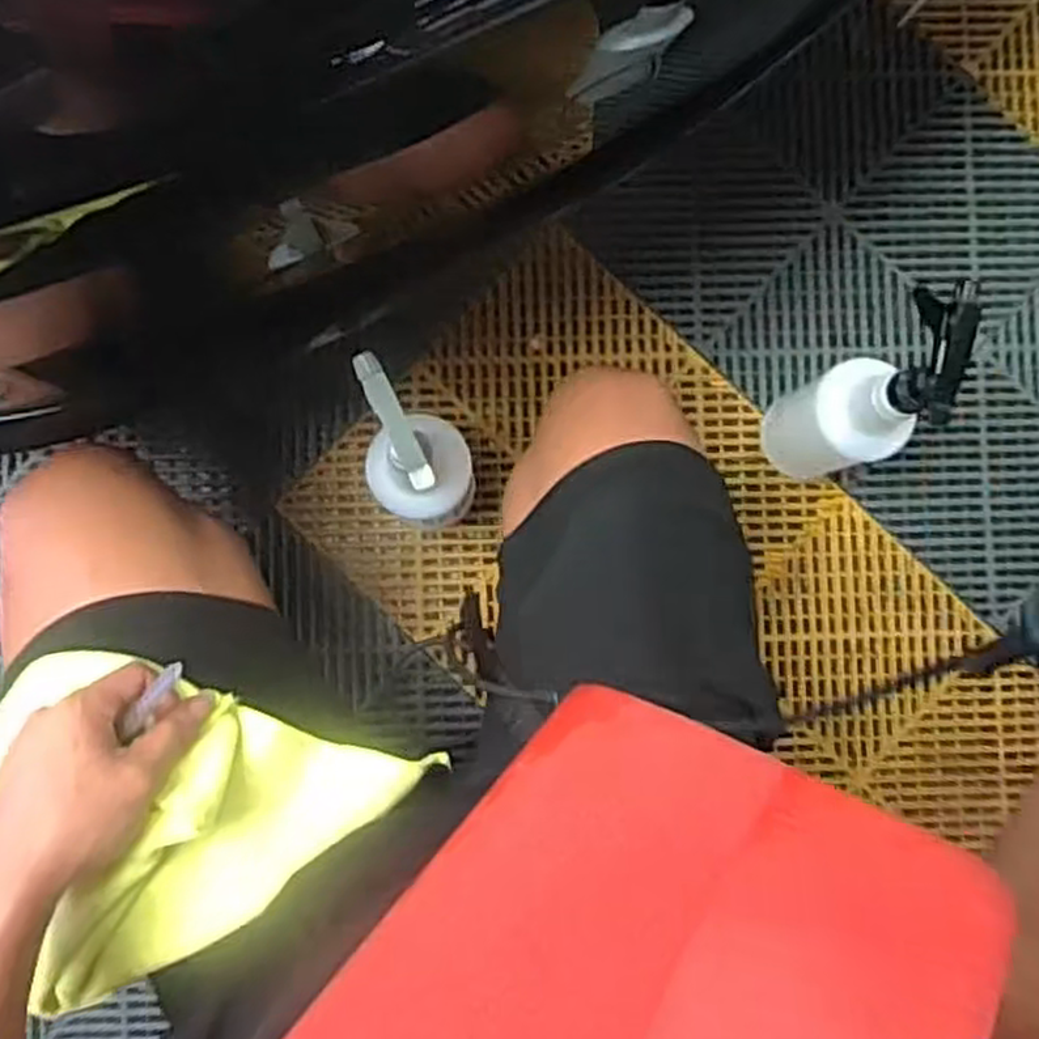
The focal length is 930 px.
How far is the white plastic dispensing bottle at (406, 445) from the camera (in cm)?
75.8
